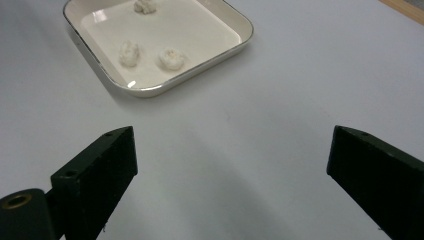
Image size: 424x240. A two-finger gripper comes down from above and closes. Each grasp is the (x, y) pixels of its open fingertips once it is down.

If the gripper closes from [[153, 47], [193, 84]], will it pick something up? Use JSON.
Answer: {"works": false, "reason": "blocked"}

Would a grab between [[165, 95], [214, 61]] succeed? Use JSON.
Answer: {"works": false, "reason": "misses"}

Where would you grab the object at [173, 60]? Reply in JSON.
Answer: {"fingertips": [[147, 65], [195, 63]]}

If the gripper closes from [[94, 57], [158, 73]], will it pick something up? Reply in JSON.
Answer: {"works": false, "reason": "blocked"}

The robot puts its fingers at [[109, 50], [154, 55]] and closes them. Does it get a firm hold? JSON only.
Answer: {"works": true}

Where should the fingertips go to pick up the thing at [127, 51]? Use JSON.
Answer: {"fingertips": [[110, 55], [150, 59]]}

